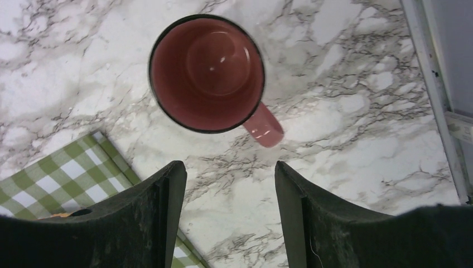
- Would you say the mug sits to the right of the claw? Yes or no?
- No
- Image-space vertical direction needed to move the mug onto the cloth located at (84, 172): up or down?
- Down
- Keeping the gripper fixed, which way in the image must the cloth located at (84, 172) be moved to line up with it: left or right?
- Right
